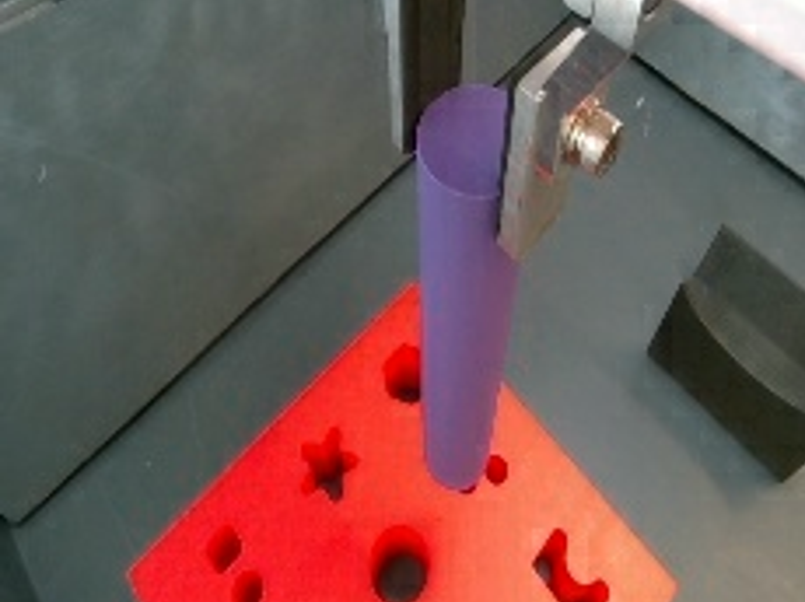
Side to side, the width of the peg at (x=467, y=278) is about 2.9 cm.
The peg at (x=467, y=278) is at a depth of 16.4 cm.
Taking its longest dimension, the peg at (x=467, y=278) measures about 15.7 cm.
